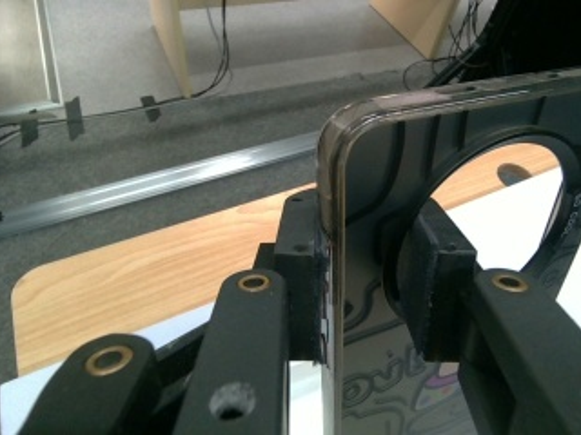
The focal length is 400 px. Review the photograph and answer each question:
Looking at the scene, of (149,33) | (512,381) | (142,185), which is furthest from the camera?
(149,33)

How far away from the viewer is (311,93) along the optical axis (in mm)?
1638

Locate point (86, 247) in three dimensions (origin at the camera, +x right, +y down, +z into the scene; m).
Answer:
(-0.567, 0.084, 1.133)

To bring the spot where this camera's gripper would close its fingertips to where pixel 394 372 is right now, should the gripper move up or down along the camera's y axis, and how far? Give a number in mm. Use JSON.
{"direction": "down", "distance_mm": 31}

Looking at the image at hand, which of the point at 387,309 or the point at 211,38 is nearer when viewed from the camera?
the point at 387,309

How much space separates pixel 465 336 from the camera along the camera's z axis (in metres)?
0.072

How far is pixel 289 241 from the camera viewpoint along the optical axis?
0.271ft

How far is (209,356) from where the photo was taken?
0.056 m

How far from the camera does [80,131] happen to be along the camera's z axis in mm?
1410

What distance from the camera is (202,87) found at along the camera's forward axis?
1589 mm

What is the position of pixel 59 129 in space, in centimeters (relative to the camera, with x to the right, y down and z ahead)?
(-79.6, -30.4, 140.7)

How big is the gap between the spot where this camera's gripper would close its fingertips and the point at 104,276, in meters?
0.313

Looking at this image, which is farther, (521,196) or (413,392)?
(521,196)

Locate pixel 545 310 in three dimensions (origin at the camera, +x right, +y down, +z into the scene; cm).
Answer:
(4.2, 1.5, 6.2)

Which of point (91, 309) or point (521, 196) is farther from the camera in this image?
point (521, 196)

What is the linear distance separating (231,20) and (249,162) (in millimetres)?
955

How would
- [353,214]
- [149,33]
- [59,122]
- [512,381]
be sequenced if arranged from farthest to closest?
[149,33]
[59,122]
[353,214]
[512,381]

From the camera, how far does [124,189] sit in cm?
124.8

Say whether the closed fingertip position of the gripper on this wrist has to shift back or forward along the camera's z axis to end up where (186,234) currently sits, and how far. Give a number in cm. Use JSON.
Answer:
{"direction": "forward", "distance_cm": 28.2}

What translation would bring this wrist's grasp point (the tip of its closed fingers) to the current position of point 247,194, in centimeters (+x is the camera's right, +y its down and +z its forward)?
(-15.1, -8.0, 116.6)

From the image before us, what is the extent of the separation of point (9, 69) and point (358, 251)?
1.943 m

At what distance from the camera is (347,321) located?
0.084m

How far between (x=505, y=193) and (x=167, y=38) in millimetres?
1494

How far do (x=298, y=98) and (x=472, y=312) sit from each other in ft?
5.314

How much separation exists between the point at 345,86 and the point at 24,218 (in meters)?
1.259

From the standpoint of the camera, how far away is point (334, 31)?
1.946m

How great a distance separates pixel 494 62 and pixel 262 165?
954 millimetres
